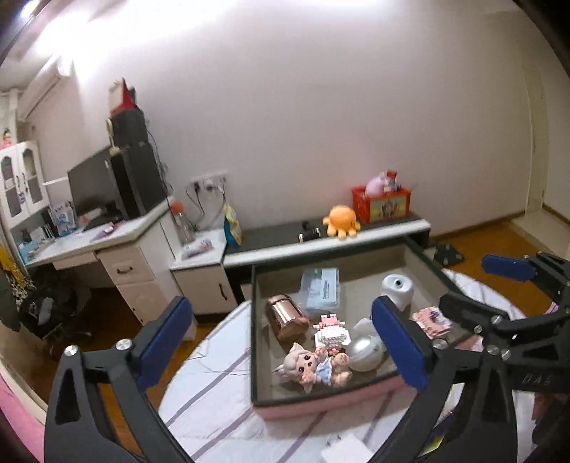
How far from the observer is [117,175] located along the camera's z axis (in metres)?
0.84

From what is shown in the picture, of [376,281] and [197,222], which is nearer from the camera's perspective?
[376,281]

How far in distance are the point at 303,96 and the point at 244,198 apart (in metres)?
0.70

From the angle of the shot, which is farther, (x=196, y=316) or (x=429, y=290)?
(x=196, y=316)

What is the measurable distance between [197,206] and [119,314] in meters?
1.13

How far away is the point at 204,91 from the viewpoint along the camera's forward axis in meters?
1.00

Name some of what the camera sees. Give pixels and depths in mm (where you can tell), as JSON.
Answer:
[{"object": "low cabinet", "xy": [320, 242], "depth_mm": 1085}, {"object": "desk", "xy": [106, 242], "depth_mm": 781}, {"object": "shiny copper cup", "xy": [286, 316], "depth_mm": 259}, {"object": "pink-fronted tray", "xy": [320, 402], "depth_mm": 158}, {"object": "block house", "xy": [331, 331], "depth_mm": 239}, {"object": "clear plastic box", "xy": [320, 291]}]

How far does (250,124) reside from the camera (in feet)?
3.65

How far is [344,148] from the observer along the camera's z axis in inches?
47.24

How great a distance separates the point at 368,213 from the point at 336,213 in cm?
21.7

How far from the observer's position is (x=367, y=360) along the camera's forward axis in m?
0.19

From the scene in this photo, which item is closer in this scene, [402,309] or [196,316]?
[402,309]

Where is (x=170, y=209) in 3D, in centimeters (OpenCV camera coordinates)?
(-63.0, -14.1, 115.8)

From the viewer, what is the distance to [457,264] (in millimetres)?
1214

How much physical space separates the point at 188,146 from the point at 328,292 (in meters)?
1.19

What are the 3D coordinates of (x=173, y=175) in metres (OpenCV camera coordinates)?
(-0.648, -0.364, 1.204)

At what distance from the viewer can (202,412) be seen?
0.18 metres

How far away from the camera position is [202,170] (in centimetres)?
120.9
